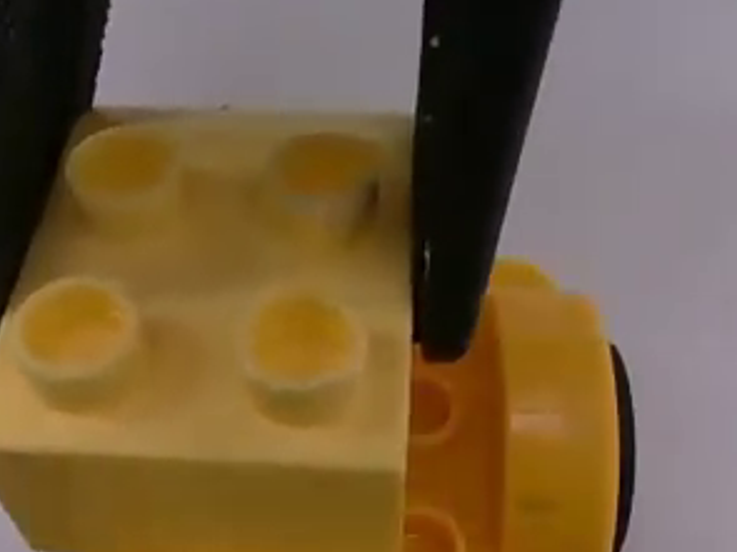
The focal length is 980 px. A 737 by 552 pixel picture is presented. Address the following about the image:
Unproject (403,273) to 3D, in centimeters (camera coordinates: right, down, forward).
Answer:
(0.3, 0.0, 7.6)

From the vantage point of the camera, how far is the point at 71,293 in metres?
0.07

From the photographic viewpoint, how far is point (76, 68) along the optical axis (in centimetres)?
8.7

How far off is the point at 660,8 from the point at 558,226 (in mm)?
57

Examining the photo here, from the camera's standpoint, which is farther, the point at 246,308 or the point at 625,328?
the point at 625,328

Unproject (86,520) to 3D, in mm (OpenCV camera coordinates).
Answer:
(-22, 19, 74)

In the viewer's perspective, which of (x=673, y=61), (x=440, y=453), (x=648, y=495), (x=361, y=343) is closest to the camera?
(x=361, y=343)

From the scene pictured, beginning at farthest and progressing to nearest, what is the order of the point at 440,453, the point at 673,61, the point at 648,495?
the point at 673,61 → the point at 648,495 → the point at 440,453

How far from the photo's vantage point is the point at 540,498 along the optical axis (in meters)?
0.09

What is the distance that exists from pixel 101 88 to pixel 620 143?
8.8 cm

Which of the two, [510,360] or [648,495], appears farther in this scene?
[648,495]

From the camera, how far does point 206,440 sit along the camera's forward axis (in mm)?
67

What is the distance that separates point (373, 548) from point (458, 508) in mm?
23

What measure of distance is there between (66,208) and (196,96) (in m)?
0.09

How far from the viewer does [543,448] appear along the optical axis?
0.307 ft

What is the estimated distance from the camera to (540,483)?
93 mm

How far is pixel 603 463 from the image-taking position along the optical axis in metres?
0.09

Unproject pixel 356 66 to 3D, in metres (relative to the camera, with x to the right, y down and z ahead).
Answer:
(-0.002, -0.036, 0.173)

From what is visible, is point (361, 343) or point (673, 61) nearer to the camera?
point (361, 343)

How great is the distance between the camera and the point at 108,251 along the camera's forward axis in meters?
0.08

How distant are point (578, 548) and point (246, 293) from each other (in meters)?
0.04

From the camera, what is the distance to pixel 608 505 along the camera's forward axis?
3.71 inches

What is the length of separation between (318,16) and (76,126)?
10.2 centimetres
